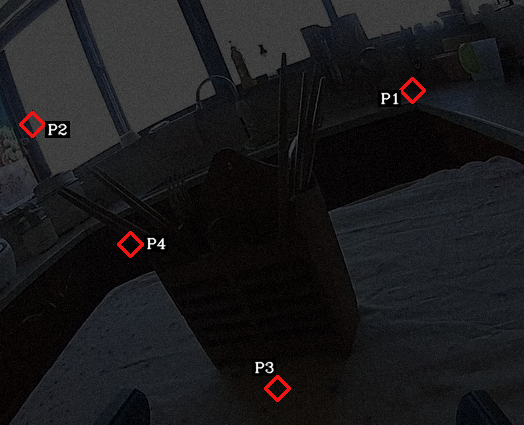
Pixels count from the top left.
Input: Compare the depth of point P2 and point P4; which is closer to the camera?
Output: point P4
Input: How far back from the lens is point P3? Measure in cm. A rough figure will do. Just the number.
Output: 30
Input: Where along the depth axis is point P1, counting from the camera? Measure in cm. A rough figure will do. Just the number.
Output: 159
